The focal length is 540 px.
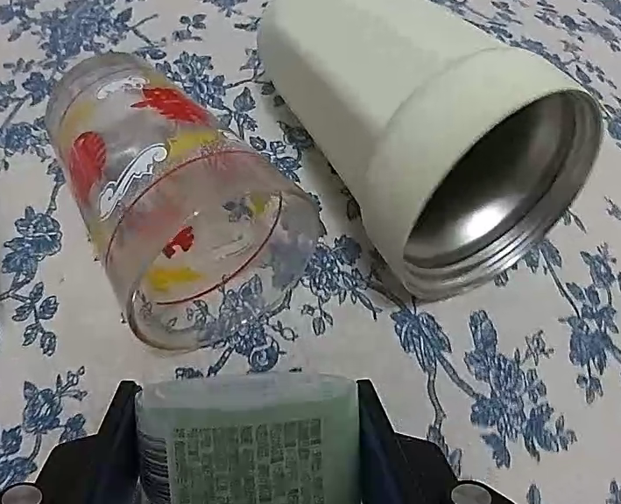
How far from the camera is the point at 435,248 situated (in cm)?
19.9

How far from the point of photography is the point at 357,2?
0.189 m

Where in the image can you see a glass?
(179, 200)

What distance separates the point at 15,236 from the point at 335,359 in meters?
0.136

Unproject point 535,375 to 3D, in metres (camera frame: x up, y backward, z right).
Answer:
(-0.045, -0.186, 0.085)

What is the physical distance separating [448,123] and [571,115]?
2.47 inches

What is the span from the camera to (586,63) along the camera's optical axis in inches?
13.00

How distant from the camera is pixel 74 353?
171mm

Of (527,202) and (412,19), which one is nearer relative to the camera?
(412,19)

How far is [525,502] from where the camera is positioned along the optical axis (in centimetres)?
15.7

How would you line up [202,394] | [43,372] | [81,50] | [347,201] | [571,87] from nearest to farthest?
[202,394] → [571,87] → [43,372] → [347,201] → [81,50]

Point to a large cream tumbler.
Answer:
[425,130]

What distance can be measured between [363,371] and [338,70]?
104mm

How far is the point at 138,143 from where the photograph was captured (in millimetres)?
150

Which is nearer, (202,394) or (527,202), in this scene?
(202,394)

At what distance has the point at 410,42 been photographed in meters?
0.165

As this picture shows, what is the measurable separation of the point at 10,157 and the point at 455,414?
0.220 meters

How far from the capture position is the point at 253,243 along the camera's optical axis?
202 mm

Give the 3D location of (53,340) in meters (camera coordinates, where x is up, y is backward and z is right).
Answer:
(-0.031, -0.172, -0.090)
